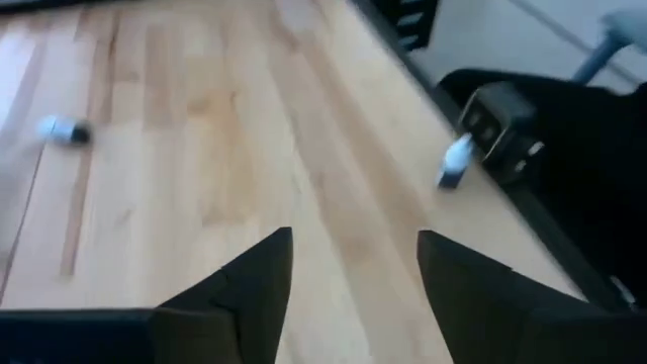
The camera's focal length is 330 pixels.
Operator: Roughly how far is pixel x=187, y=43 from pixel x=115, y=288 in the actual scene?
(a) 6.5 centimetres (b) 10.9 centimetres (c) 18.1 centimetres (d) 30.3 centimetres
Robot: (d) 30.3 centimetres
Operator: Find the depth of pixel x=187, y=43.
(a) 4.5 centimetres (b) 19.3 centimetres (c) 9.3 centimetres (d) 39.9 centimetres
Robot: (d) 39.9 centimetres
Operator: Can you estimate how far pixel x=425, y=149 is from pixel x=327, y=93?
(a) 6.3 centimetres (b) 11.7 centimetres
Robot: (b) 11.7 centimetres
Operator: the depth at pixel x=48, y=52?
(a) 39.5 centimetres (b) 21.8 centimetres (c) 12.1 centimetres
Robot: (a) 39.5 centimetres
Operator: Give the 3D distance separating pixel x=48, y=52 and pixel x=139, y=285.
(a) 11.6 centimetres (b) 20.4 centimetres (c) 63.3 centimetres (d) 35.9 centimetres
Robot: (d) 35.9 centimetres
Operator: Checking: how far is pixel x=327, y=93 from my camera right now?
(a) 20.6 centimetres (b) 33.5 centimetres (c) 12.6 centimetres (d) 7.8 centimetres
Robot: (b) 33.5 centimetres
Operator: For this image, determine the depth of pixel x=139, y=285.
(a) 10.2 centimetres (b) 22.0 centimetres
Robot: (b) 22.0 centimetres
Operator: Need the camera-distance difference: pixel x=425, y=149 minus pixel x=279, y=219.
(a) 2.2 centimetres (b) 1.2 centimetres (c) 3.8 centimetres (d) 0.7 centimetres
Robot: (c) 3.8 centimetres
